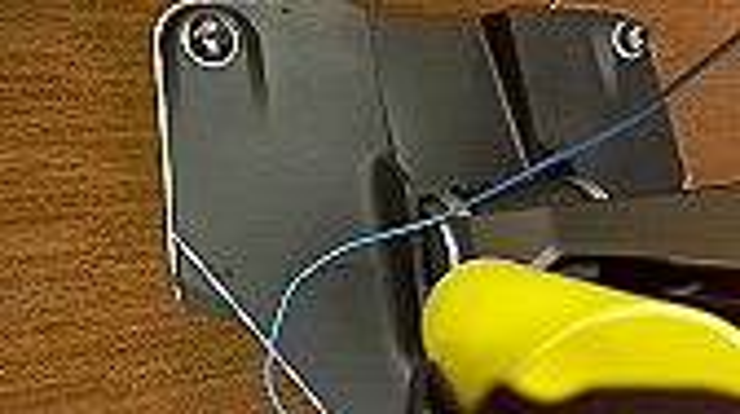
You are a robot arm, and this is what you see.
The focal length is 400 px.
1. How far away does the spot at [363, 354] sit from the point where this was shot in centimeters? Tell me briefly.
Depth: 37.9 centimetres.
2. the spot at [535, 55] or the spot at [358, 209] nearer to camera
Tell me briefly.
The spot at [358, 209] is closer.
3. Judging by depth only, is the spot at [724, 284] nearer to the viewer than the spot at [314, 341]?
Yep
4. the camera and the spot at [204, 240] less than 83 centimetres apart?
Yep
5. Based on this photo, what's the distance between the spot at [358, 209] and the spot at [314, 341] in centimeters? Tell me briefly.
Roughly 13.4 centimetres in a straight line.
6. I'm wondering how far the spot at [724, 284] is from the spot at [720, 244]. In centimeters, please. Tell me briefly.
My estimate is 5.6 centimetres.
